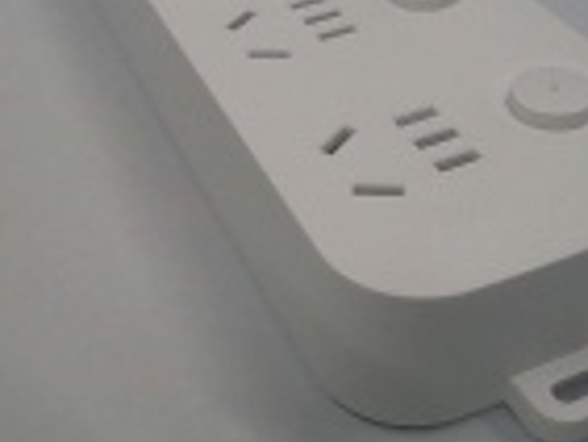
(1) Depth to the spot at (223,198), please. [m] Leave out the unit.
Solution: 0.173
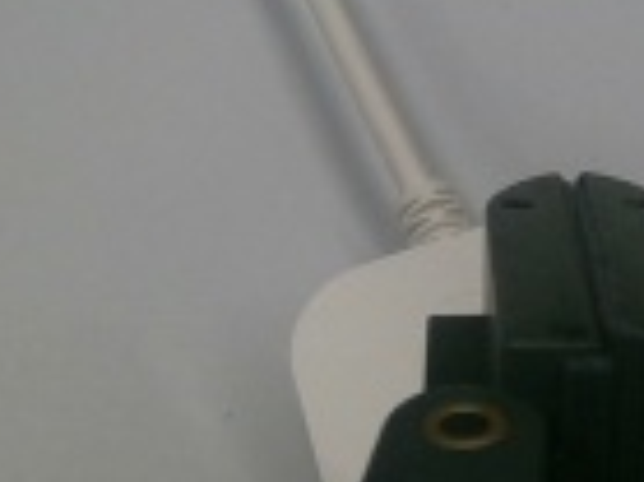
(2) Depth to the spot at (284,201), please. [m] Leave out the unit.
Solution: 0.225
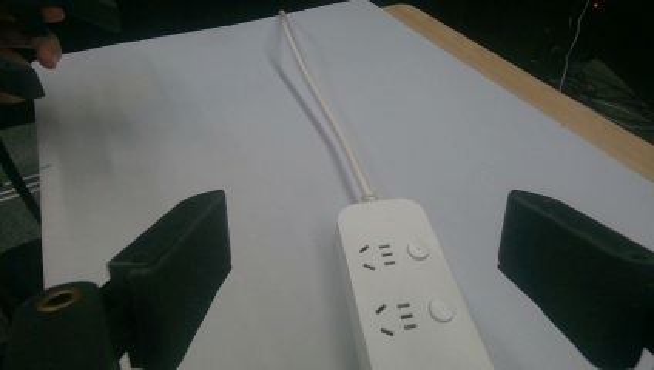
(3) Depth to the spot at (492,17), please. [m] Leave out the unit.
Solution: 1.617
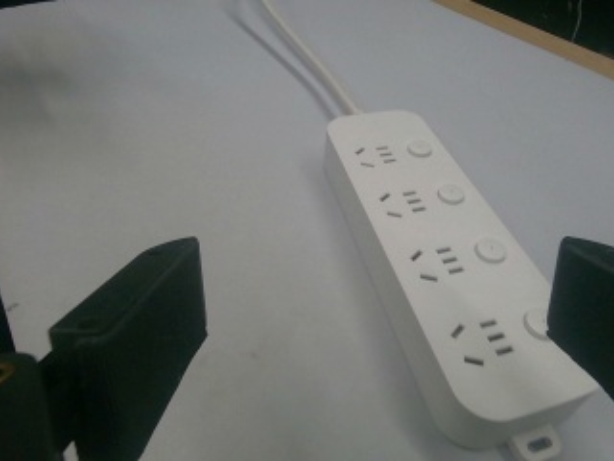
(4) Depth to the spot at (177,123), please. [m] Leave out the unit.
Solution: 0.322
